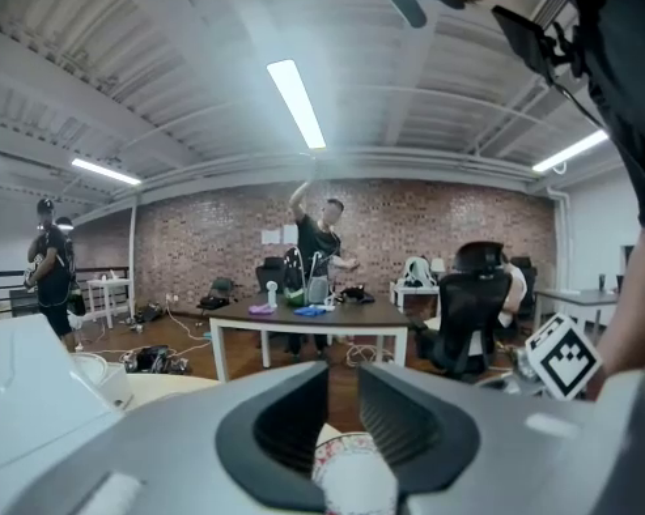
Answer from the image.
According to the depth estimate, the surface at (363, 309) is 4.0 ft from the camera.
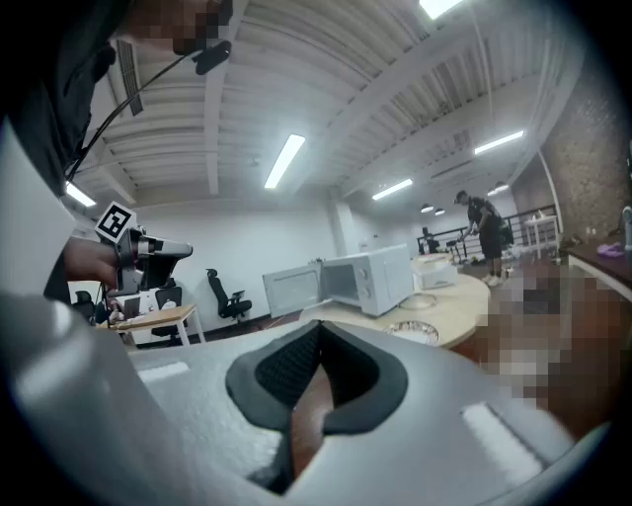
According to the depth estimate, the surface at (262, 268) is 9.9 ft from the camera.
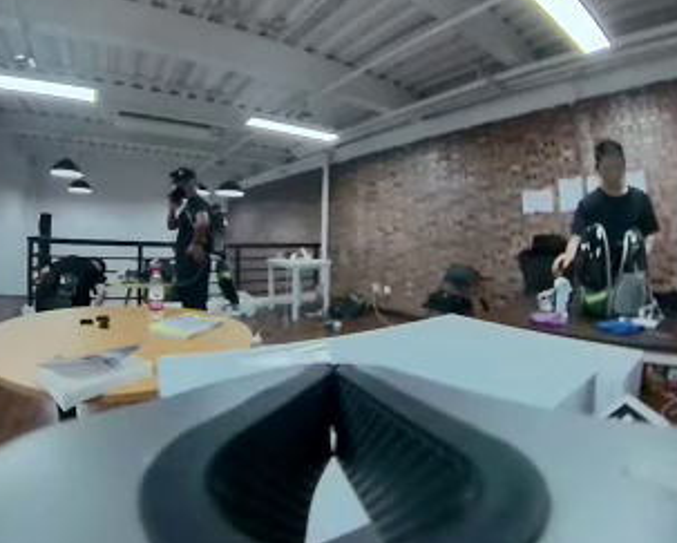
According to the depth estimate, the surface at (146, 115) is 12.3 ft from the camera.
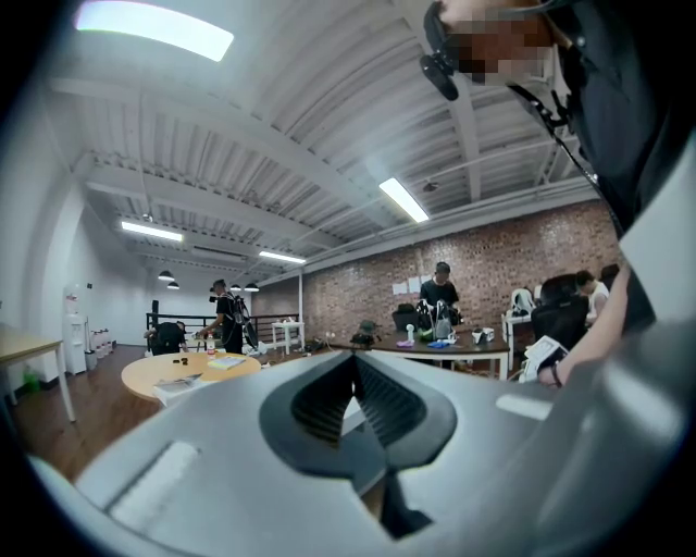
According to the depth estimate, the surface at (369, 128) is 4.6 ft from the camera.
